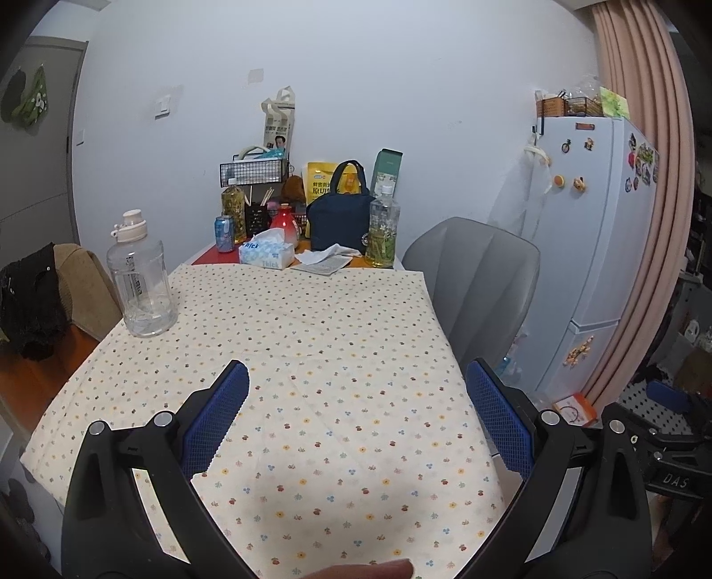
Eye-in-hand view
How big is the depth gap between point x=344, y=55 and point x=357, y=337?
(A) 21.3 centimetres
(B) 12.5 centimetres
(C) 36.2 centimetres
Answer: (C)
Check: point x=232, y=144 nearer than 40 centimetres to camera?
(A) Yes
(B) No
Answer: (B)
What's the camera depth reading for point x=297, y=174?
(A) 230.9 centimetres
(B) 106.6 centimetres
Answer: (B)
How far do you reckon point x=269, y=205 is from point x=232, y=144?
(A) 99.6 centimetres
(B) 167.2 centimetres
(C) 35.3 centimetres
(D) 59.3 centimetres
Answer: (C)
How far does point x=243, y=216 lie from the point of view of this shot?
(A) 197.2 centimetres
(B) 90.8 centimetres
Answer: (B)
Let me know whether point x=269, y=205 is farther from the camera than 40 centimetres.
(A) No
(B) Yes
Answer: (B)
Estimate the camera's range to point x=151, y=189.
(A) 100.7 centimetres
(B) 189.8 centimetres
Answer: (A)
